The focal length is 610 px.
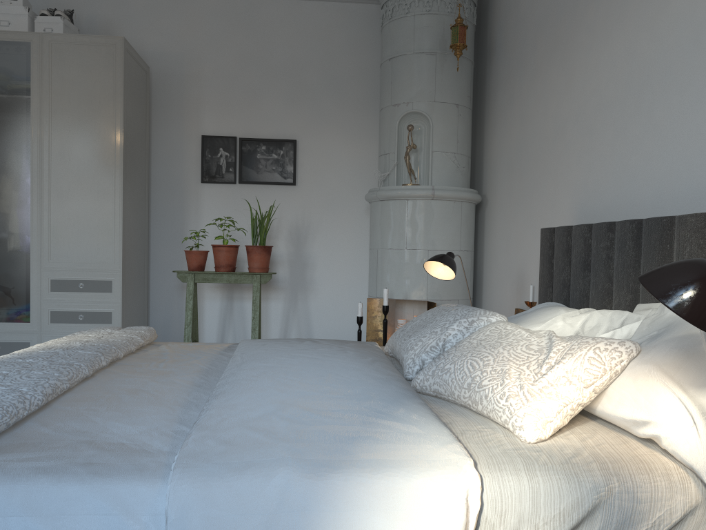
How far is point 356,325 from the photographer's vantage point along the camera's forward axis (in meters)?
4.58

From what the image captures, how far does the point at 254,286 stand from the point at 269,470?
2.97 m

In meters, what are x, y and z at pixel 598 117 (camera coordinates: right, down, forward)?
(1.03, -0.66, 2.56)

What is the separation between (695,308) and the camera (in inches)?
37.5

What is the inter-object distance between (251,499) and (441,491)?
33cm

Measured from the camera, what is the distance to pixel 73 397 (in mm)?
1468

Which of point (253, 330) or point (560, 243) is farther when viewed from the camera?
point (253, 330)

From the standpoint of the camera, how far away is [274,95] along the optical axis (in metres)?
4.47

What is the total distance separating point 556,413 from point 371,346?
1044 millimetres

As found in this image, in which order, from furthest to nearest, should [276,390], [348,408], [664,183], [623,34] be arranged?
1. [623,34]
2. [664,183]
3. [276,390]
4. [348,408]

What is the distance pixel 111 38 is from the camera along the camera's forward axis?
3.65 m

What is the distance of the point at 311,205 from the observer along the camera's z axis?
4.52m

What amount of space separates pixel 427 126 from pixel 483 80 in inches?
25.8

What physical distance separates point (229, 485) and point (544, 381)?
72cm

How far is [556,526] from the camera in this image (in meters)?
1.08

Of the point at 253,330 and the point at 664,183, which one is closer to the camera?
the point at 664,183

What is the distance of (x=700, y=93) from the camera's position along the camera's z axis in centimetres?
190

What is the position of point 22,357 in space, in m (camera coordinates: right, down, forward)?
(-0.92, 0.23, 1.71)

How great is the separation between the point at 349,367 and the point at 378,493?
61 centimetres

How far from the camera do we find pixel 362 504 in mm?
1036

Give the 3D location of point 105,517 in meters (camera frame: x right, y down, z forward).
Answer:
(-0.41, 0.40, 1.02)

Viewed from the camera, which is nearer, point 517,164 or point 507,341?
point 507,341

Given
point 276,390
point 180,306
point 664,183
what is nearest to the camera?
point 276,390
